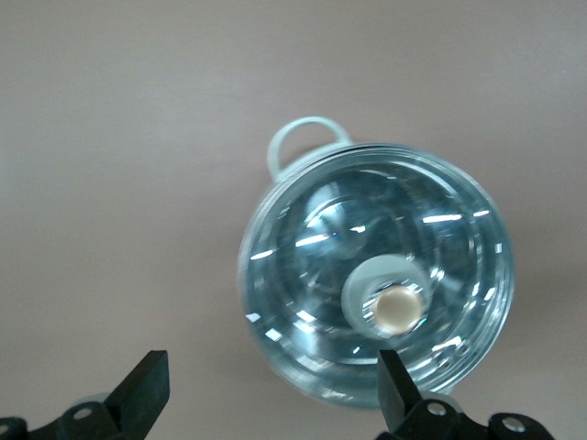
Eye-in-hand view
The width of the lid is 255 mm.
